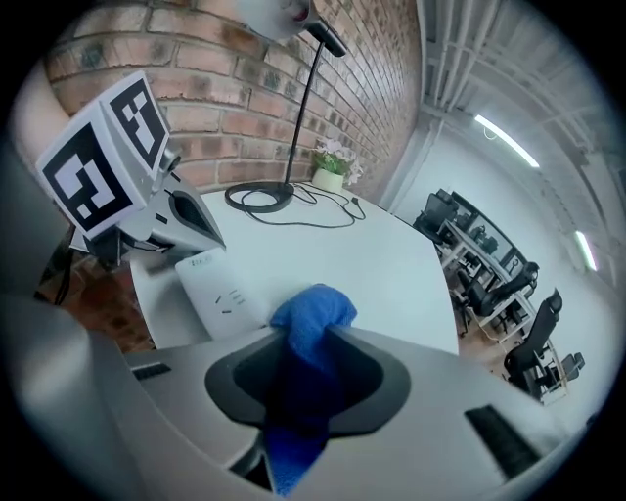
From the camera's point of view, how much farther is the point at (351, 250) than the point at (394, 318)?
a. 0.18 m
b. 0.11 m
b.
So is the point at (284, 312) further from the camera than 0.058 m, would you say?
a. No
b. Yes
b.
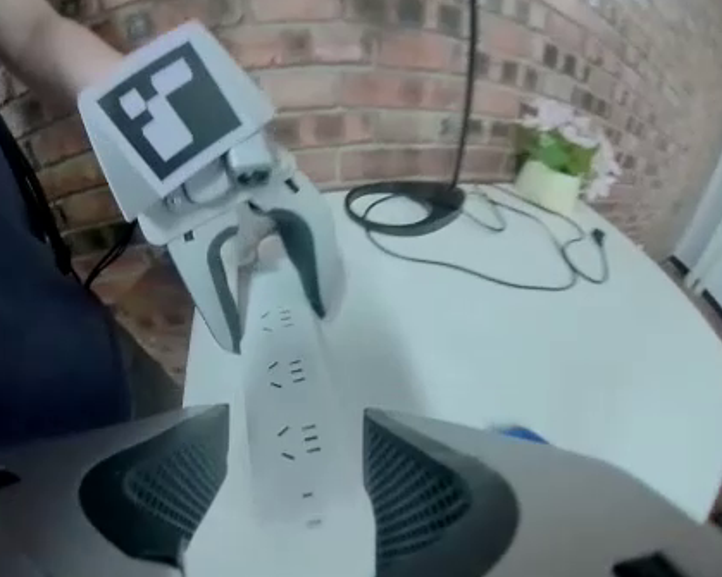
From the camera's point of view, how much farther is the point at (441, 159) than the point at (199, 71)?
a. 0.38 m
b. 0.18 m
a.
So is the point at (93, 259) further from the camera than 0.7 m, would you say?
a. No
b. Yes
a.
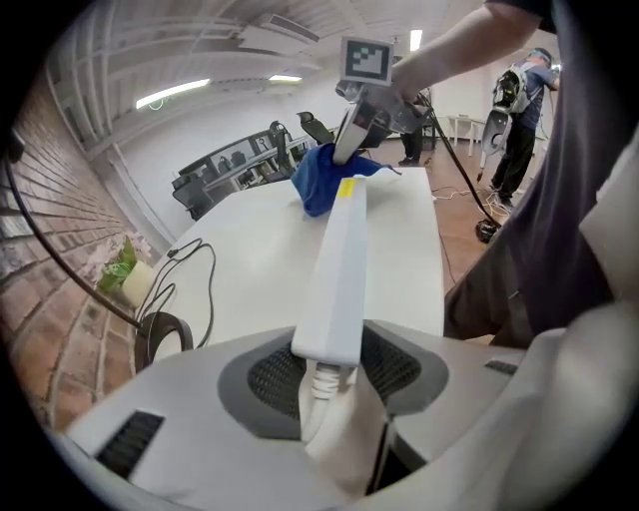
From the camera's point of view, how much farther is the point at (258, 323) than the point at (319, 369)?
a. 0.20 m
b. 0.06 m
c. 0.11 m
b.
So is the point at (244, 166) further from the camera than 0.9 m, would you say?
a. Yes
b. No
a.
